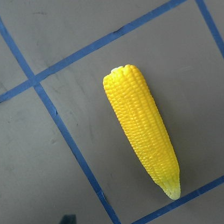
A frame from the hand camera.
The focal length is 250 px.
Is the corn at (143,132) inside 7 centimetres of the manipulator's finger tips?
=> no
